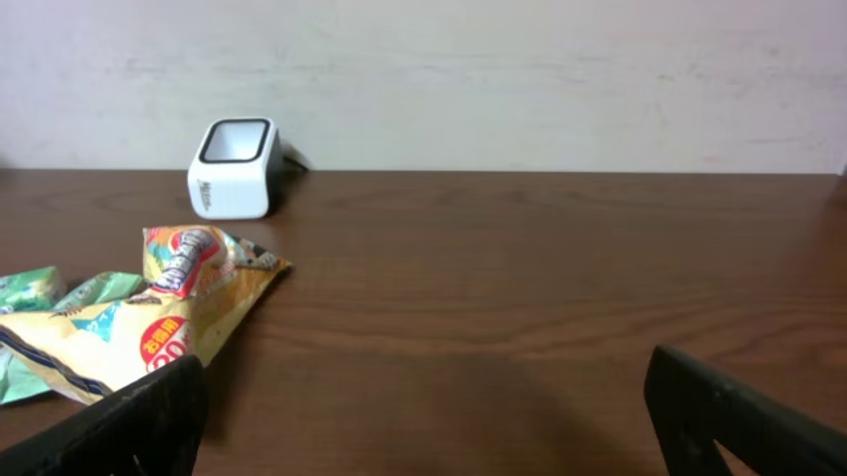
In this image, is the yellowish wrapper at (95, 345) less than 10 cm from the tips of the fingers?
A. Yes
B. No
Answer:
B.
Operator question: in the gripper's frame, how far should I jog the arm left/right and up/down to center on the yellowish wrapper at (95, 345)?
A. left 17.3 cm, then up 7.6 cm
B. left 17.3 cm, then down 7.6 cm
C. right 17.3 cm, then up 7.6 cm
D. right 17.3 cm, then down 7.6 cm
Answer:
B.
